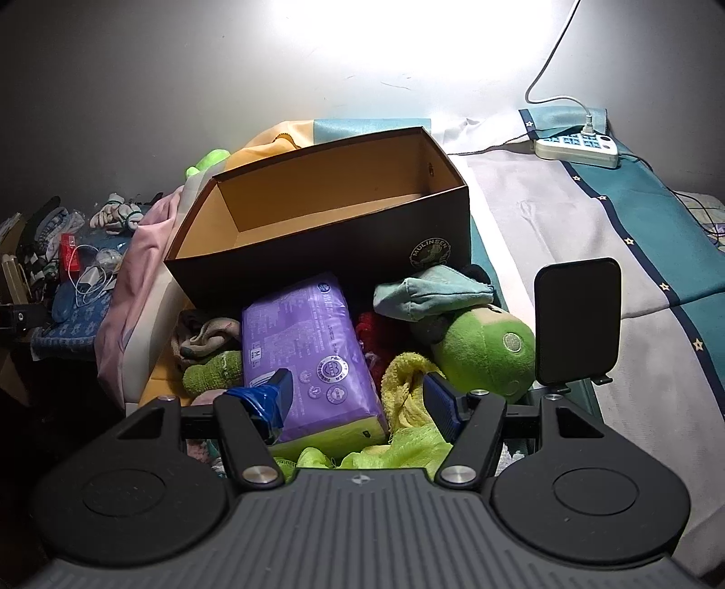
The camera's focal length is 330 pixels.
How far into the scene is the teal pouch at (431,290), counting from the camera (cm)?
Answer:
Looks like 24 cm.
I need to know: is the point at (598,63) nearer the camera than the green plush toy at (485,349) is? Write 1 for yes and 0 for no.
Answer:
0
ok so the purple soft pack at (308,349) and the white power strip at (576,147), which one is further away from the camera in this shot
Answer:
The more distant is the white power strip.
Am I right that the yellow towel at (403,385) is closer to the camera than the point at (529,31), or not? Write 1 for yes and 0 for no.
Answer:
1
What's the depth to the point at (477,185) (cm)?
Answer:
It's roughly 49 cm from the lens.
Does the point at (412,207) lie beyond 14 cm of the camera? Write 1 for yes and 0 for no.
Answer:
1
